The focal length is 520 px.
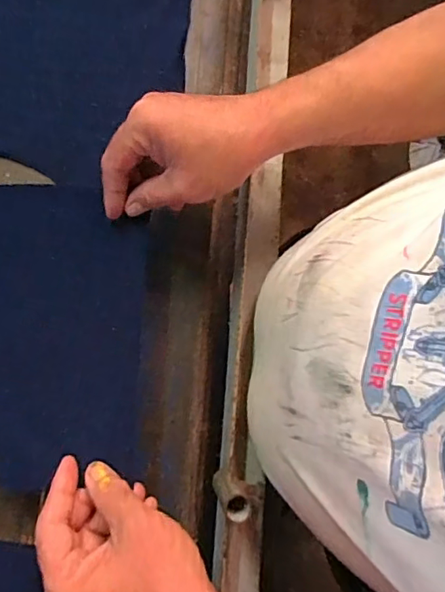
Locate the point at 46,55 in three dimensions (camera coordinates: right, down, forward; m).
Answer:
(-0.178, -0.244, 0.476)

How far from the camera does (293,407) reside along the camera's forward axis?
0.367m

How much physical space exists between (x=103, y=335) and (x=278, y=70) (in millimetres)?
314

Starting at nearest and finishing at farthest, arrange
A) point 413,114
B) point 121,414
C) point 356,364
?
point 356,364
point 413,114
point 121,414

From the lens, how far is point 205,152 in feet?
1.125

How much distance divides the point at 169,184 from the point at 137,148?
0.112 feet

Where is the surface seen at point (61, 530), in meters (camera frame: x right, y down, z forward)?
(-0.108, 0.150, 0.354)

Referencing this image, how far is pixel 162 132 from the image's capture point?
13.29 inches

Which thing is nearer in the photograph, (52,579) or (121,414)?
(52,579)

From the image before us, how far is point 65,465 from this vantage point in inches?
15.15

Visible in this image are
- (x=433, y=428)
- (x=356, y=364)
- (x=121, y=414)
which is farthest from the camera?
(x=121, y=414)

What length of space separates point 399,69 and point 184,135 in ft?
0.513

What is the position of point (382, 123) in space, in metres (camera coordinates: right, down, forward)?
(0.114, -0.128, 0.373)

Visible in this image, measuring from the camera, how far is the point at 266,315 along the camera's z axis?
0.419m

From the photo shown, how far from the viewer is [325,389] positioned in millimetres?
340

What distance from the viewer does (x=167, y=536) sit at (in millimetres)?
349

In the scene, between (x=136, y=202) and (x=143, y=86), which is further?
(x=143, y=86)

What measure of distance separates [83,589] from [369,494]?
178mm

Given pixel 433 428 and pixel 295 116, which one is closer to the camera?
pixel 433 428

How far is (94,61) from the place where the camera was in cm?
47.9

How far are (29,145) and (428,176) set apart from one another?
35.1 cm

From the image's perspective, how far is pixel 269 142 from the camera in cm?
35.7
